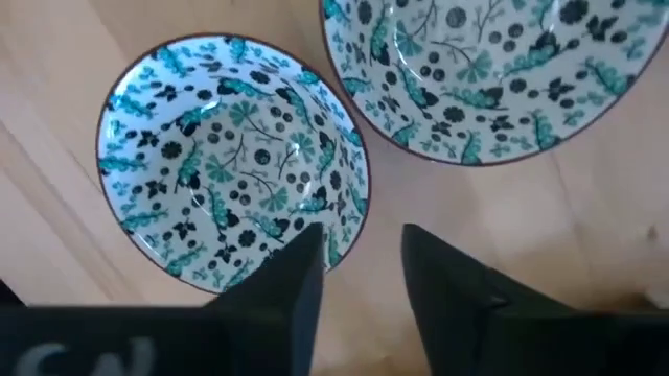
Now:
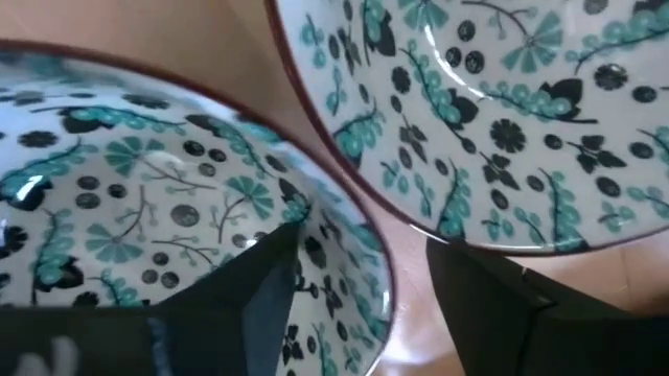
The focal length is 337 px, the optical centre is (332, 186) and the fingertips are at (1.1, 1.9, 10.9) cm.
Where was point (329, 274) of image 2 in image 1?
[341, 191]
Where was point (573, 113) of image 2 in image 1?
[495, 104]
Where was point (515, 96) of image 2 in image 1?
[463, 95]
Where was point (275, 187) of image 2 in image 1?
[317, 139]
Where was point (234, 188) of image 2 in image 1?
[293, 141]
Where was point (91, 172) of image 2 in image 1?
[220, 120]
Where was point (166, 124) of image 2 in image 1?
[264, 95]
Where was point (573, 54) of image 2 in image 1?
[497, 73]
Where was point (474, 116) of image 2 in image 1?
[435, 103]
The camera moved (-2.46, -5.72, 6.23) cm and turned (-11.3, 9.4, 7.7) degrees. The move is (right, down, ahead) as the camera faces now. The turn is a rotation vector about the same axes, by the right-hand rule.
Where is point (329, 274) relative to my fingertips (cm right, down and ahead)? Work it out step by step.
Same point in image 1: (341, 191)
Lens distortion: small
Without the rotation = (341, 191) rotated by (11.3, -9.4, -7.7) degrees = (281, 126)
Parallax in y = 126 − 274 = -148 px
Pixels from centre = 126 − 186 = -60 px
Depth = (focal length × move down − pixels from centre × move ahead) ÷ parallax = (337 × (-5.72) − (-60) × 6.23) ÷ (-148) = (-1927.64 − (-373.8)) ÷ (-148) = -1553.84 ÷ (-148) = 10.5 cm
Right of the camera = (x − centre x) × depth ÷ focal length = (329 − 332) × 10.5 ÷ 337 = -0.1 cm
Down from the camera = (y − centre y) × depth ÷ focal length = (274 − 186) × 10.5 ÷ 337 = 2.7 cm
From the fingertips = (right, down, depth) − fingertips = (-0.1, 2.7, 10.5) − (1.1, 1.9, 10.9) = (-1.2, 0.8, -0.4) cm
Would closing now pinch that exact spot? yes
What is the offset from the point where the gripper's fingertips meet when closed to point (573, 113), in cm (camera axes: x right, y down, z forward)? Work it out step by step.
Same point in image 1: (495, 104)
Lens distortion: small
Without the rotation = (495, 104) rotated by (11.3, -9.4, -7.7) degrees = (424, 18)
Parallax in x = 424 − 573 = -149 px
Pixels from centre = 424 − 332 = 92 px
Depth = (focal length × move right − pixels from centre × move ahead) ÷ parallax = (337 × (-2.46) − 92 × 6.23) ÷ (-149) = (-829.02 − 573.16) ÷ (-149) = -1402.18 ÷ (-149) = 9.4 cm
Right of the camera = (x − centre x) × depth ÷ focal length = (573 − 332) × 9.4 ÷ 337 = 6.7 cm
Down from the camera = (y − centre y) × depth ÷ focal length = (113 − 186) × 9.4 ÷ 337 = -2.0 cm
From the fingertips = (right, down, depth) − fingertips = (6.7, -2.0, 9.4) − (1.1, 1.9, 10.9) = (5.6, -3.9, -1.5) cm
Would closing now pinch that exact spot? no
